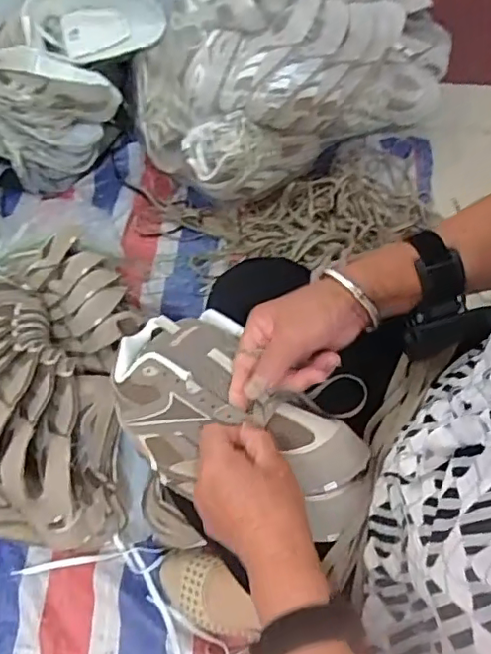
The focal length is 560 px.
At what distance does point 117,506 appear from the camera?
754mm

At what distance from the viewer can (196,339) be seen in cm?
49.5

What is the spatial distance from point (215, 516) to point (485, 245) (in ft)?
0.932

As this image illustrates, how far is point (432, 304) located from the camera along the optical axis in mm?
457

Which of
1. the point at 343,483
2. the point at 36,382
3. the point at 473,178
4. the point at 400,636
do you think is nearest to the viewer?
the point at 400,636

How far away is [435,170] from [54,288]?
2.528 feet

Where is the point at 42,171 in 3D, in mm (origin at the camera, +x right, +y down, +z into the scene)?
(-400, -304, 1107)

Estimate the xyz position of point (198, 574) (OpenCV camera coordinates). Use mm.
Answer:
(-66, 345, 764)

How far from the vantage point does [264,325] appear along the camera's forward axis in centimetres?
44.5

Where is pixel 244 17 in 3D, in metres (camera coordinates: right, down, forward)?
(-0.003, -0.507, 0.940)

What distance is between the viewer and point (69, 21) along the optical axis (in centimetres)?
110.8

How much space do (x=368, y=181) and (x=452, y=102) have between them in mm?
272

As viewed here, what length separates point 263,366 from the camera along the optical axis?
437 mm

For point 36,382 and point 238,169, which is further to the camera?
point 238,169

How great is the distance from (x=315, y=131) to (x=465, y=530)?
2.935 ft

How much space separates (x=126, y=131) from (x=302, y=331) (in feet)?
3.027

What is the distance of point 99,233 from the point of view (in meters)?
1.043

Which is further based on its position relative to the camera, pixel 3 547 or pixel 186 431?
pixel 3 547

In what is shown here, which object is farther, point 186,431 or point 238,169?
point 238,169

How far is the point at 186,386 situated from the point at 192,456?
6.0cm

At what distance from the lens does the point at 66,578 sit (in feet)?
2.669

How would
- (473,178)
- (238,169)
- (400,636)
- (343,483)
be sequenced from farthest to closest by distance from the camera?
(473,178) → (238,169) → (343,483) → (400,636)

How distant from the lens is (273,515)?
0.360m
